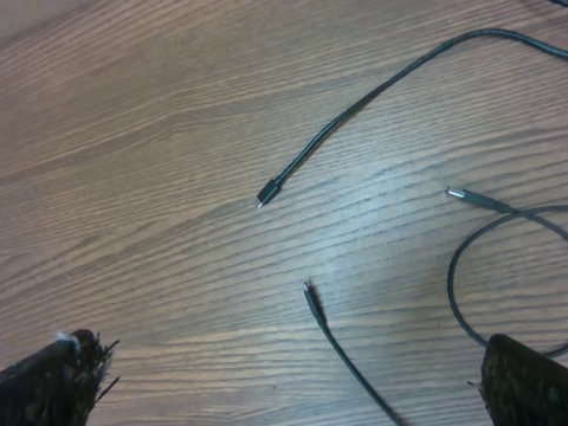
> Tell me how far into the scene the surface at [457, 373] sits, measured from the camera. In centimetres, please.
30.7
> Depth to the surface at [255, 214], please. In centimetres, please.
36.3
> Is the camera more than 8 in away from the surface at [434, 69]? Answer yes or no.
yes
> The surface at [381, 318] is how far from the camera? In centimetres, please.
32.6
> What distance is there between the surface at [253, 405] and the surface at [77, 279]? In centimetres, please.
22.7
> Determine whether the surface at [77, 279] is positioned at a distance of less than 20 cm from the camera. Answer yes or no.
no
